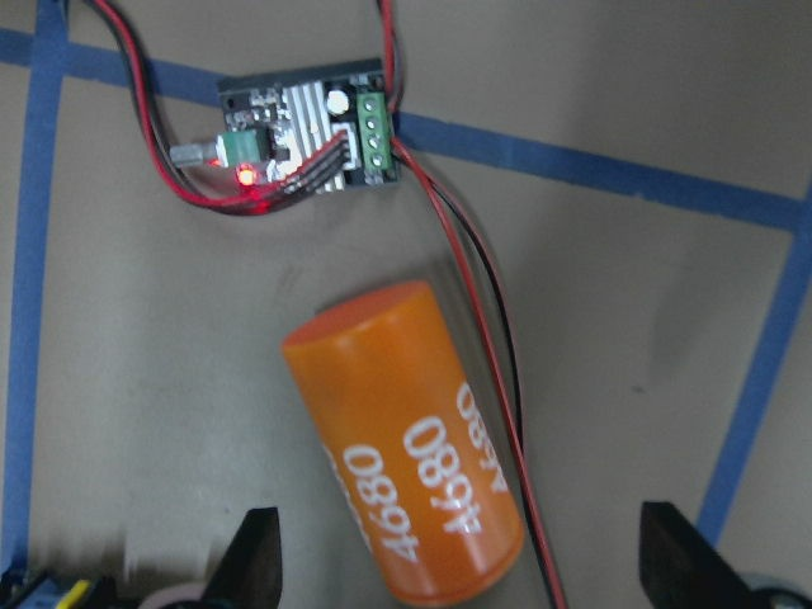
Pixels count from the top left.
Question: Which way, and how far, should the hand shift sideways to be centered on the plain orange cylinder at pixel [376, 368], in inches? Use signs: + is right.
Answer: -0.8

